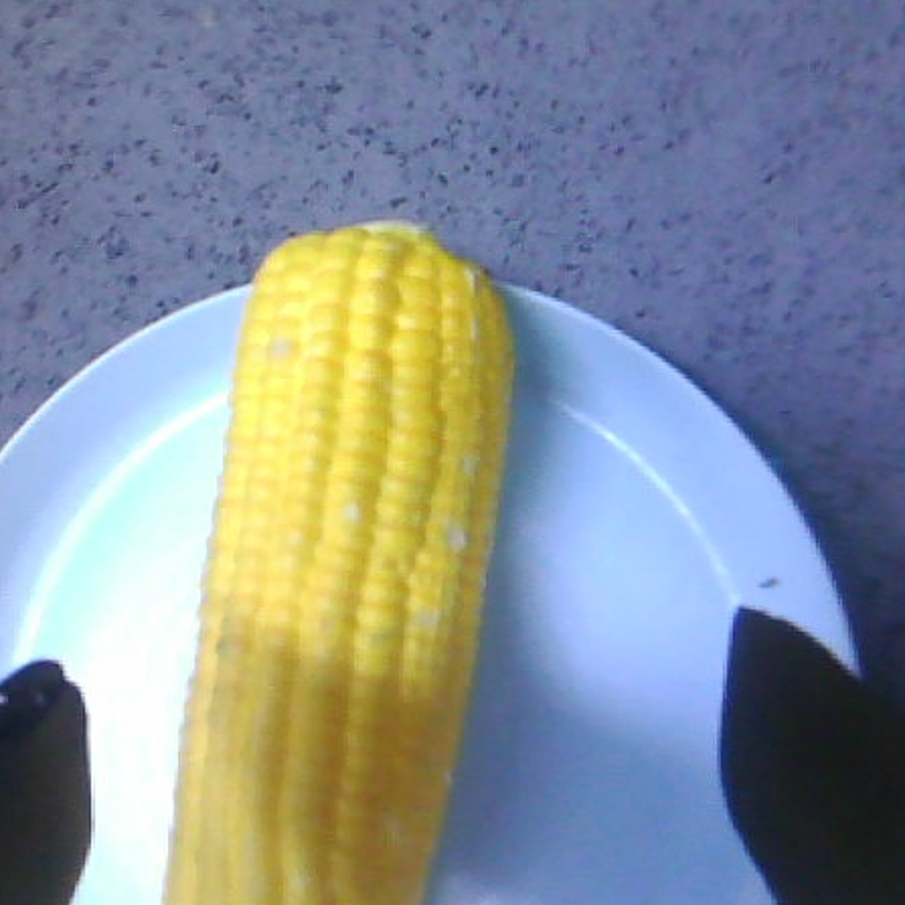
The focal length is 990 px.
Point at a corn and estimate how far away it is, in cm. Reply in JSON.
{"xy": [355, 511], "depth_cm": 16.1}
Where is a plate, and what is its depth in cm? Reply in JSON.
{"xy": [590, 849], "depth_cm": 19.0}
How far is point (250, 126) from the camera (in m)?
0.240
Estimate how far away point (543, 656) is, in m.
0.198
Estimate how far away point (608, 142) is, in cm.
22.2
